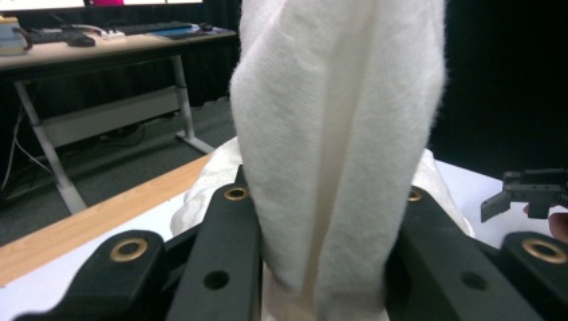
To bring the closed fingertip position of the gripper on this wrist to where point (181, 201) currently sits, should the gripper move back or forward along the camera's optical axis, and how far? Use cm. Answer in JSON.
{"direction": "forward", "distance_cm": 35.1}

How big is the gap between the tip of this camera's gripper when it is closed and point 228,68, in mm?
2540

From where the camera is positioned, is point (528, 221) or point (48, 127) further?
point (48, 127)

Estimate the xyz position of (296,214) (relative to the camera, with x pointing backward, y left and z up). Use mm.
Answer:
(-65, -3, -12)

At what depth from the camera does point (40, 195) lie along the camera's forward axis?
1.512 meters

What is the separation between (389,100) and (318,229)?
3.3 centimetres

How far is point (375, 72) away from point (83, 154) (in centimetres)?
216.2

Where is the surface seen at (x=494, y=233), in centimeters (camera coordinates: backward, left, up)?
(-39.3, -28.7, -9.9)

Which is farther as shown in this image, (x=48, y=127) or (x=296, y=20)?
(x=48, y=127)

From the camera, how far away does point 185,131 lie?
193.2 centimetres

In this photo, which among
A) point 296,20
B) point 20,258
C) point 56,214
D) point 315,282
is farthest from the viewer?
point 56,214

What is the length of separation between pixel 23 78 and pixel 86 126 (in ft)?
2.253

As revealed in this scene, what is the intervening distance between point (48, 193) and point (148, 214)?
1514 mm

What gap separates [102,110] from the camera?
1.566 m

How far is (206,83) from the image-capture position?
7.793 feet

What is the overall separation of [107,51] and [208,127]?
1.125 m

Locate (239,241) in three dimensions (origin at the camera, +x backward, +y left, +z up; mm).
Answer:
(-61, 9, -17)

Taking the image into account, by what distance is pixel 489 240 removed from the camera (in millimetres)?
384

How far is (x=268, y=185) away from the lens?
0.064m

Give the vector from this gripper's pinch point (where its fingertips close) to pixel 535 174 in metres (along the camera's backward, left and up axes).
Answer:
(-0.224, -0.282, -0.014)

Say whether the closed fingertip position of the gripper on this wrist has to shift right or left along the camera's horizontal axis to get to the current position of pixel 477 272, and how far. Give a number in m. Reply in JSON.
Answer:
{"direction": "right", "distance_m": 0.026}

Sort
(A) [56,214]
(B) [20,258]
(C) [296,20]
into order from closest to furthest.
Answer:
(C) [296,20] < (B) [20,258] < (A) [56,214]

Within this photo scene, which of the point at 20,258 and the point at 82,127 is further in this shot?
the point at 82,127

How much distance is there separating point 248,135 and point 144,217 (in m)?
0.428

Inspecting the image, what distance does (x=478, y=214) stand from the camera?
1.393 feet

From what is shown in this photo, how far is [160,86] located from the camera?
6.872 feet

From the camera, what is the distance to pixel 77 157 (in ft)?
5.798
